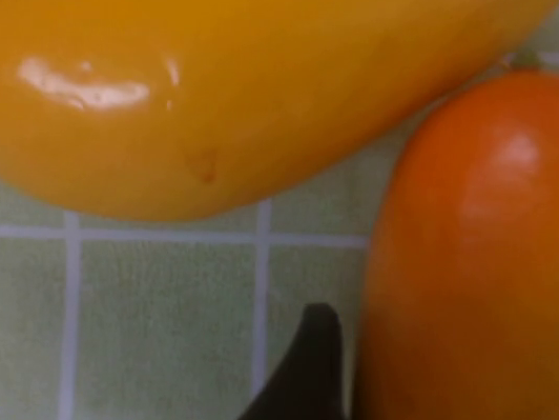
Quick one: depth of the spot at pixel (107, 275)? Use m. 0.152
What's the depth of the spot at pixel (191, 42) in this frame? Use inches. 4.1
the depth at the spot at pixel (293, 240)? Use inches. 6.1
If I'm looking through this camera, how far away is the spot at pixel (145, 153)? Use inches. 4.3
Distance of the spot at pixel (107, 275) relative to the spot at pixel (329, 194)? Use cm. 5.6
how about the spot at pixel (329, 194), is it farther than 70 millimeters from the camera yep
